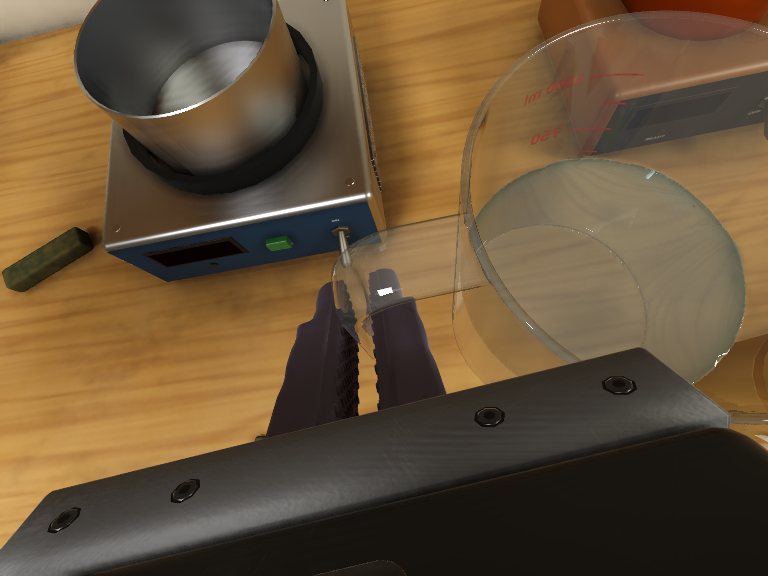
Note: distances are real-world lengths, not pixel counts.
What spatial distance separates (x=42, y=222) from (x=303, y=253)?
270 mm

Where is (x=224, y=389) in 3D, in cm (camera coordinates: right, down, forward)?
(-12.3, 7.8, 32.5)

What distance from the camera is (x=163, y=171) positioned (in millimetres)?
276

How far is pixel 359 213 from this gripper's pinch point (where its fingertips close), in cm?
11.1

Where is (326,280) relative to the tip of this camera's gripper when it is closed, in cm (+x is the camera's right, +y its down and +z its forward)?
(-3.7, -1.1, 15.5)

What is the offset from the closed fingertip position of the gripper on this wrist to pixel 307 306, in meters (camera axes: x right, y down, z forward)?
(-0.052, 0.009, 0.150)

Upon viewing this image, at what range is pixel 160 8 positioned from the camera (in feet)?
0.93

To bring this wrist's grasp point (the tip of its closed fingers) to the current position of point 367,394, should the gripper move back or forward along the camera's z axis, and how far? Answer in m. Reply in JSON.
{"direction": "forward", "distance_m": 0.123}

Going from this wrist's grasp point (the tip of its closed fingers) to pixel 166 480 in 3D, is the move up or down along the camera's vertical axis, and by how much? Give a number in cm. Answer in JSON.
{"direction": "down", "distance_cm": 2.7}

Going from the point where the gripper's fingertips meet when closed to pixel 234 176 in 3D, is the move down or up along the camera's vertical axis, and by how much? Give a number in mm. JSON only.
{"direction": "up", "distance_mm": 76}

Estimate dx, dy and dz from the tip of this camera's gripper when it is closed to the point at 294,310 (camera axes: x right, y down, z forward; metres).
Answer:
(-0.062, 0.012, 0.151)

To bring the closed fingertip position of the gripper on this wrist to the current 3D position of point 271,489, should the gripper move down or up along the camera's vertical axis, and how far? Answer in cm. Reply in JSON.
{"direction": "down", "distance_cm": 2.5}

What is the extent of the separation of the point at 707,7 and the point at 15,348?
0.56 m

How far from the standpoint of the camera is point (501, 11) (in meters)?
0.40

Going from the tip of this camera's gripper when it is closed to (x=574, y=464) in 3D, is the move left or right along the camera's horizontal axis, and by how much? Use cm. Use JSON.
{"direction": "right", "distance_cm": 3.4}

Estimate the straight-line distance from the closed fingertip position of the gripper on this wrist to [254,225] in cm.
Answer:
12.9

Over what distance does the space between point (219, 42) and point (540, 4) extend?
0.879 feet

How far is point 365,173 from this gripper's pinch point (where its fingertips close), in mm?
117

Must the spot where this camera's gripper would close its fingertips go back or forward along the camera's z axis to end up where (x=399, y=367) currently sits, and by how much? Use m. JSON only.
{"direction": "back", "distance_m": 0.080}

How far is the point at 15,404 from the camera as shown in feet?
1.14
